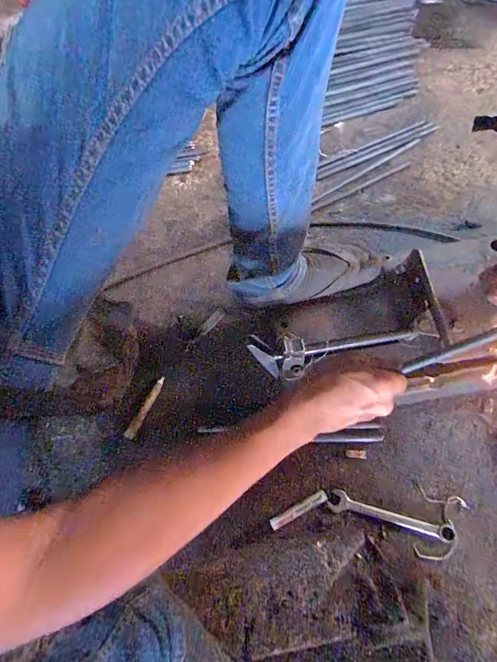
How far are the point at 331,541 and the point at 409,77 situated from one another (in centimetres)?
101.6

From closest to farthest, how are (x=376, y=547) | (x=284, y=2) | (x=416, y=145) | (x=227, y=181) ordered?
(x=284, y=2), (x=227, y=181), (x=376, y=547), (x=416, y=145)

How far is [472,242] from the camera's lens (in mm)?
699

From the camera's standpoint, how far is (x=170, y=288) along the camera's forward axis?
2.439 ft

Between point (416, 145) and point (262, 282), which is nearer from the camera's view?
point (262, 282)

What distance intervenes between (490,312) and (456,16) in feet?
2.993

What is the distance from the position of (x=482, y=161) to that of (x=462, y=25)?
469 millimetres

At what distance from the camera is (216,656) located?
462 millimetres

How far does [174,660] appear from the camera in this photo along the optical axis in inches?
16.29

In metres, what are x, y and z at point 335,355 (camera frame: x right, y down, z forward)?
(0.142, 0.039, 0.595)

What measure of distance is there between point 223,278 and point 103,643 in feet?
1.899

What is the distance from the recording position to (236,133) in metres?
0.356

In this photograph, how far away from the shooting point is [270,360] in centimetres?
56.6

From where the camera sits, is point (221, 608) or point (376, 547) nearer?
point (221, 608)

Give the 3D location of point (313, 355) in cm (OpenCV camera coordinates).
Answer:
(10.6, 3.9, 59.2)

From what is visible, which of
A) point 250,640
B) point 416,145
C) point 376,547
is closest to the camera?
point 250,640

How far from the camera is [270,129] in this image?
1.110ft

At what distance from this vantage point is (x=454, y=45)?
963 millimetres

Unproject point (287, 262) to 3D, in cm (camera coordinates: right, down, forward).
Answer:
(5.4, -9.5, 50.4)

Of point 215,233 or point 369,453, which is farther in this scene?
point 215,233

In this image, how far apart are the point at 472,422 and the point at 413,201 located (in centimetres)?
47.0

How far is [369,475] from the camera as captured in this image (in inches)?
23.97

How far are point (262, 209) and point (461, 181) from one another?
2.029 feet
